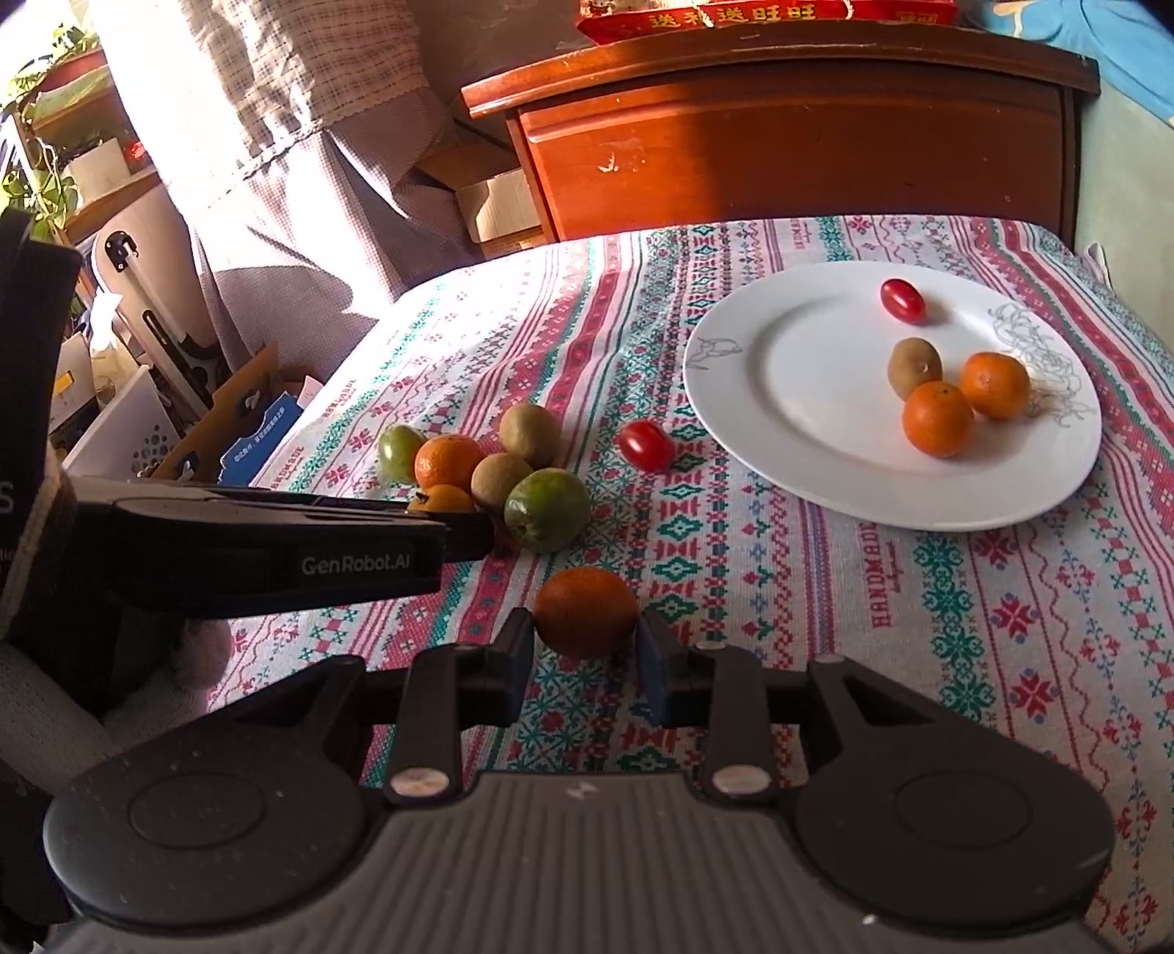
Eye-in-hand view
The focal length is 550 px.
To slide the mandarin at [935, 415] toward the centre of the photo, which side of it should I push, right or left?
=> Right
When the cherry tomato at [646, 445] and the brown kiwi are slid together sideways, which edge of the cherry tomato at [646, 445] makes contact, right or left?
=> Right
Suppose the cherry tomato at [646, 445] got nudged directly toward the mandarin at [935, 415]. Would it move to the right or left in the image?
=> Right
